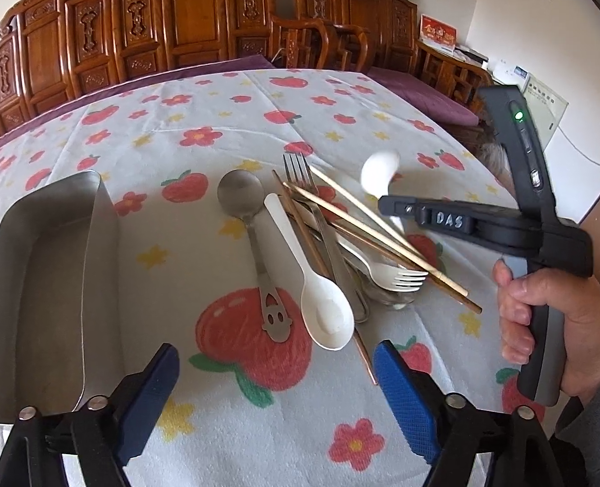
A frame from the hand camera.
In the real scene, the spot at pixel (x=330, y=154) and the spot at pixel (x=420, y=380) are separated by 29.3 centimeters, point to point.
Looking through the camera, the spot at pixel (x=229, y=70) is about 87.6 centimeters away.
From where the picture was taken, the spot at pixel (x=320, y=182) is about 29.2 centimeters away.
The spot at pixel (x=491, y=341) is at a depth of 19.3 centimeters.
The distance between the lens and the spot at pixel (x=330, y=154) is 33.0 centimeters.
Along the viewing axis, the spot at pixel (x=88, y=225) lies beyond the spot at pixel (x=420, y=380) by 13.3 centimeters.
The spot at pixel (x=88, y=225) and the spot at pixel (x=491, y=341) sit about 39.5 centimeters from each other.
